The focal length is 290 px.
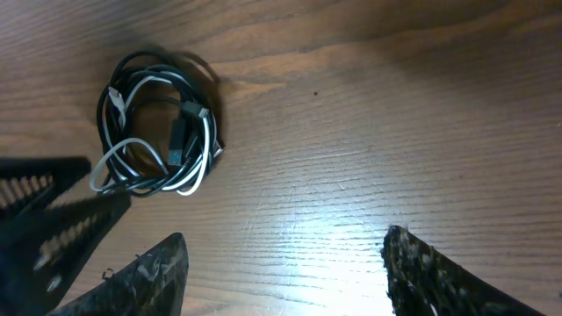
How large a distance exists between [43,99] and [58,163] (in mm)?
152

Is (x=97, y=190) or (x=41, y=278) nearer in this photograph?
(x=41, y=278)

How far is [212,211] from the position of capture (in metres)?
0.249

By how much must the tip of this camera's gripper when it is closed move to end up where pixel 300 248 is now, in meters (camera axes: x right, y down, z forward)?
(0.018, 0.038, 0.131)

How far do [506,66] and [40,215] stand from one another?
0.281 metres

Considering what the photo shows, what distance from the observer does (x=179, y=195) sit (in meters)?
0.259

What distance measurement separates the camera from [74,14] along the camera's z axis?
27.2 cm

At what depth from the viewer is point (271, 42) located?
21.0cm

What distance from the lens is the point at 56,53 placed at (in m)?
0.287

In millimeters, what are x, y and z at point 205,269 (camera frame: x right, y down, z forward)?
(-67, 104, 261)

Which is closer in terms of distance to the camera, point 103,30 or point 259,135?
point 259,135

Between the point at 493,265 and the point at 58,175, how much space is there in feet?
1.009

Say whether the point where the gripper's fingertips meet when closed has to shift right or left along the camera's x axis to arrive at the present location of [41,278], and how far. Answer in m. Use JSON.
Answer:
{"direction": "left", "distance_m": 0.127}

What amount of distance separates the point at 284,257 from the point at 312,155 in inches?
3.45

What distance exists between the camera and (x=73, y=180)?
221mm

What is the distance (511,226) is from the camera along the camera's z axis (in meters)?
0.175

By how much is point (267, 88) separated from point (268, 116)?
0.069ft

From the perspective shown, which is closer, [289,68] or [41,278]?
[41,278]

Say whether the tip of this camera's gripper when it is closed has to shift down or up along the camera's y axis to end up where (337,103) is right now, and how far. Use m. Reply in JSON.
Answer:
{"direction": "up", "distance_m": 0.073}

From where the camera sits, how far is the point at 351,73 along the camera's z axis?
0.194m

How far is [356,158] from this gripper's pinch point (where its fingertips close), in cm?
12.5

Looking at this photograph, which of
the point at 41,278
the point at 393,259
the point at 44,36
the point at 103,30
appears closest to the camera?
the point at 393,259

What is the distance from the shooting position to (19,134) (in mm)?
326

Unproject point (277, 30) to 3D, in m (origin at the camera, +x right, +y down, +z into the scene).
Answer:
(-0.001, -0.092, 0.208)

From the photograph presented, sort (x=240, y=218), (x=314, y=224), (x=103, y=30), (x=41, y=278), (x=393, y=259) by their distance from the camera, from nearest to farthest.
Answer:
1. (x=393, y=259)
2. (x=41, y=278)
3. (x=314, y=224)
4. (x=240, y=218)
5. (x=103, y=30)

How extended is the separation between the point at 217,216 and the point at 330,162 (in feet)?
0.362

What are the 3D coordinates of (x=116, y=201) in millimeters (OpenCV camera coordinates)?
(-110, 30, 192)
